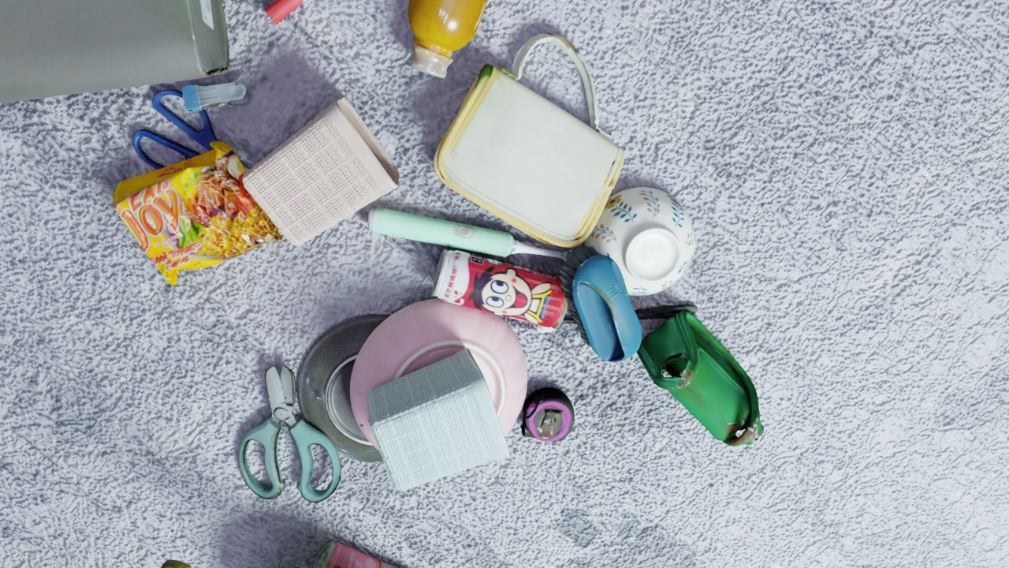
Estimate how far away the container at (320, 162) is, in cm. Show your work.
Edges: (266, 215), (374, 137)
True size across the view: about 12.2 cm
Size in pixels = sqrt((374 - 266)^2 + (215 - 137)^2) = 133 px
Focal length: about 720 px
Distance from the camera = focal length * true size / size in pixels = 720 * 12.2 / 133 = 66.0 cm
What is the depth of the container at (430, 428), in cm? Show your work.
Edges: (375, 440), (492, 401)
True size across the view: about 11.8 cm
Size in pixels = sqrt((492 - 375)^2 + (440 - 401)^2) = 123 px
Distance from the camera = focal length * true size / size in pixels = 720 * 11.8 / 123 = 69.1 cm
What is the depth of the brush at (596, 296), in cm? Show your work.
Edges: (580, 245), (624, 360)
True size across the view: about 12.1 cm
Size in pixels = sqrt((624 - 580)^2 + (360 - 245)^2) = 123 px
Distance from the camera = focal length * true size / size in pixels = 720 * 12.1 / 123 = 70.8 cm
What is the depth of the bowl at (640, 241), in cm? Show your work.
Edges: (610, 197), (680, 277)
True size across the view: about 10.8 cm
Size in pixels = sqrt((680 - 610)^2 + (277 - 197)^2) = 106 px
Distance from the camera = focal length * true size / size in pixels = 720 * 10.8 / 106 = 73.4 cm
